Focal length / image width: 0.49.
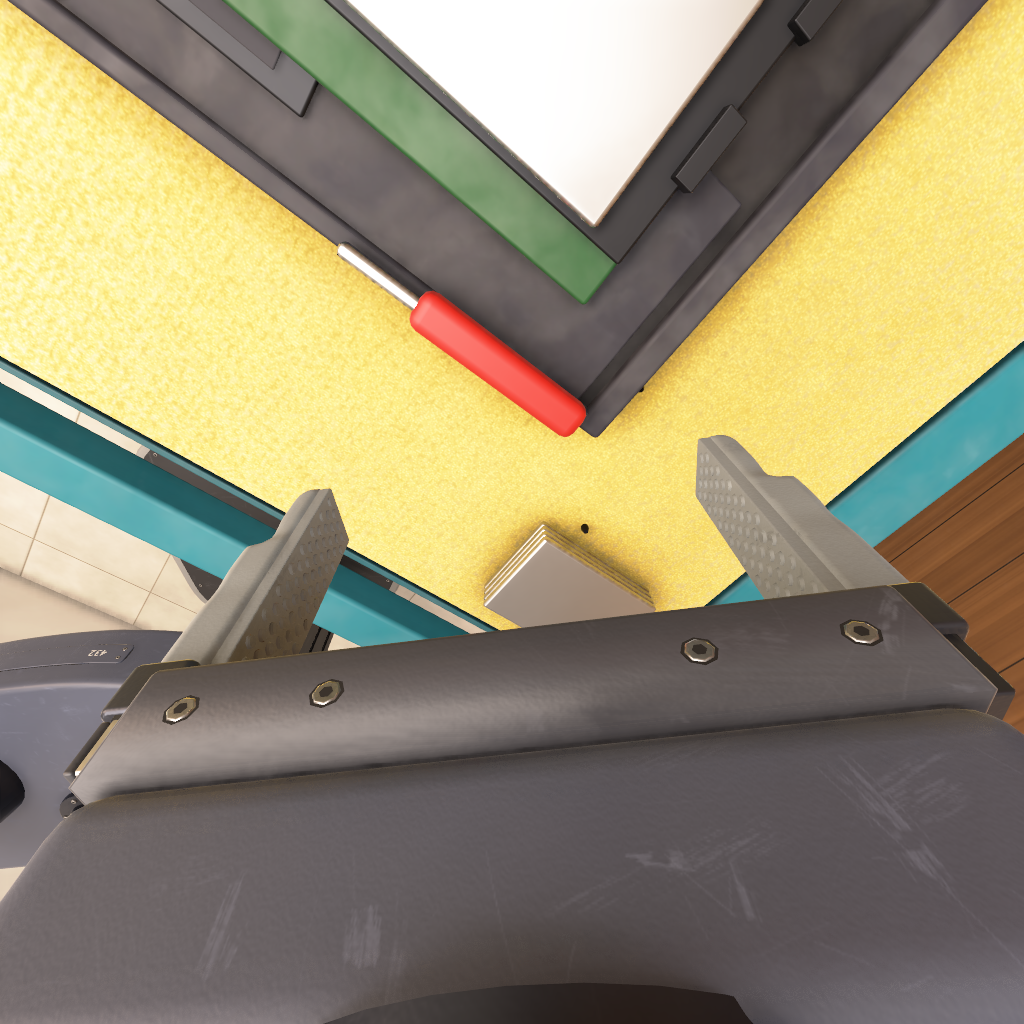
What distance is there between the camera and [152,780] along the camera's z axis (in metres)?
0.064

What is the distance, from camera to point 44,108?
310 millimetres

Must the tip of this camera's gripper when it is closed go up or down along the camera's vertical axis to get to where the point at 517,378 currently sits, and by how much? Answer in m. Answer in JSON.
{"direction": "up", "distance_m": 0.078}

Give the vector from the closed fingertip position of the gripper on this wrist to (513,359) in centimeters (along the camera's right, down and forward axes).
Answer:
(0.0, -8.9, 16.6)

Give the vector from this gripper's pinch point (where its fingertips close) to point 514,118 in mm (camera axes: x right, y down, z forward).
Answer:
(0, -196, 107)

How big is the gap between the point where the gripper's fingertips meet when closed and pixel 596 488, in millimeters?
290

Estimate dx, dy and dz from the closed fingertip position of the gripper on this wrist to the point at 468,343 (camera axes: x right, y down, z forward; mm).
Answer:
(-28, -97, 158)

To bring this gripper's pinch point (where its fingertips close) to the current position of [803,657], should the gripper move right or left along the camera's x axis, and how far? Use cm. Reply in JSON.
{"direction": "right", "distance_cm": 3.6}

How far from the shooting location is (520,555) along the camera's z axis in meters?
0.460

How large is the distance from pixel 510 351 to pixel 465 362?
0.029 metres

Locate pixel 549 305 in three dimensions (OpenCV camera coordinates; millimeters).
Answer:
(24, -133, 339)

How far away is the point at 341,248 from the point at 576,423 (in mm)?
175

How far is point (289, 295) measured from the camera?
1.194 feet

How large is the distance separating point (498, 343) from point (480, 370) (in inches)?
0.78

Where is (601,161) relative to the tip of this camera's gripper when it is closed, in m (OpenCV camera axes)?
(0.047, -0.180, 0.116)

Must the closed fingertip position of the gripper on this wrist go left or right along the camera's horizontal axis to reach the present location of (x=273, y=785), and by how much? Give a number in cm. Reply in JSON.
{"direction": "left", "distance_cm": 2.9}

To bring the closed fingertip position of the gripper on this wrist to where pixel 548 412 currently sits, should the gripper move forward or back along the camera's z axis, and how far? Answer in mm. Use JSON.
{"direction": "forward", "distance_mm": 182}

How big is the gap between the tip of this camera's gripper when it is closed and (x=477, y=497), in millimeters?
285

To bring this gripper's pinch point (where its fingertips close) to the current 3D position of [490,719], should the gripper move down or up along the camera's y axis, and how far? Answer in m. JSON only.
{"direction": "down", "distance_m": 0.032}

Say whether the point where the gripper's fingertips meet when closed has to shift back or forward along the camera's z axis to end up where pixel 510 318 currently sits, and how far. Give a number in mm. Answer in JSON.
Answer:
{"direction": "forward", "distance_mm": 179}
